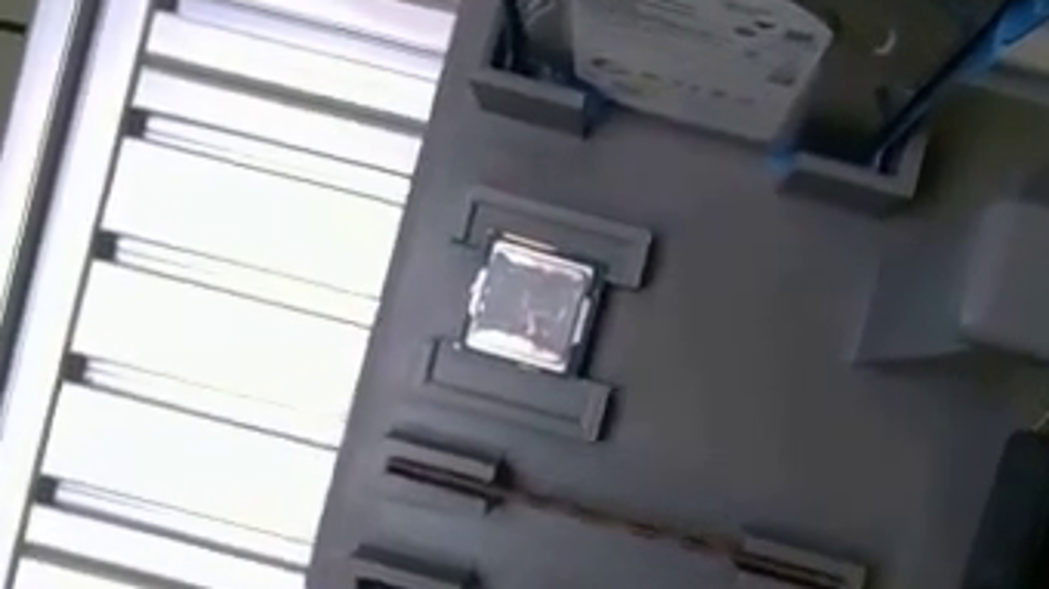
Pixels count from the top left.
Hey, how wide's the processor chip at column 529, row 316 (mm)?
36 mm

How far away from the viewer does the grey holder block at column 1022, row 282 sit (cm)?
23.1 cm

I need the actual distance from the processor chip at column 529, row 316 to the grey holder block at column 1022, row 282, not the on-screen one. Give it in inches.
6.3 in

